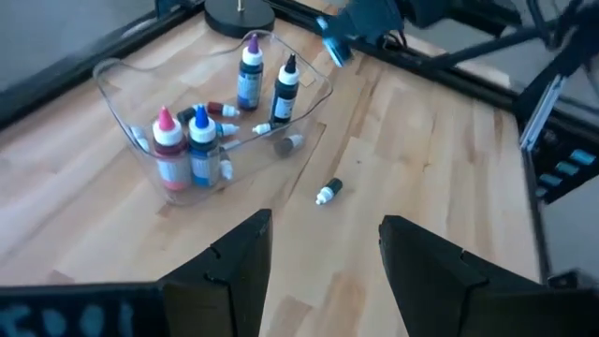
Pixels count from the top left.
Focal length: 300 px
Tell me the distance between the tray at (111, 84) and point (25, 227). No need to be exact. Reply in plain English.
The distance is about 246 mm.
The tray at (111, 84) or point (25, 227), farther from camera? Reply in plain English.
I think the tray at (111, 84).
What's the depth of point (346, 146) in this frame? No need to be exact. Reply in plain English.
Close to 496 mm.
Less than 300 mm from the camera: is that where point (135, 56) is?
No.
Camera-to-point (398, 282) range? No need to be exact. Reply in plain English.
Estimated at 91 mm.
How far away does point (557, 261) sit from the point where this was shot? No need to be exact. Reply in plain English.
The camera is 464 mm from point (557, 261).
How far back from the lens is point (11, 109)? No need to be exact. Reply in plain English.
It's about 389 mm away.
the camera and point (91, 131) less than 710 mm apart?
Yes.
